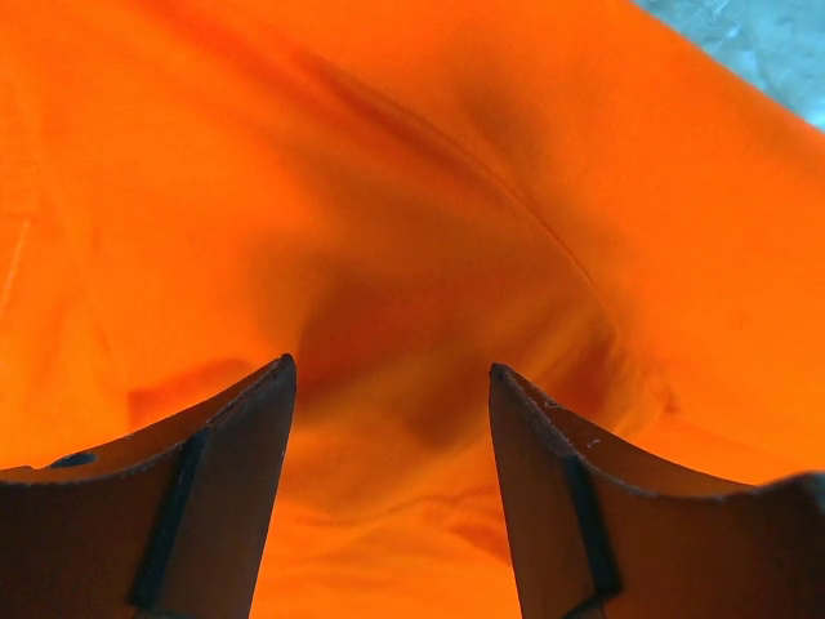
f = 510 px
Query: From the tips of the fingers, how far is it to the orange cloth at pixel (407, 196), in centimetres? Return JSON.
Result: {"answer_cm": 5.1}
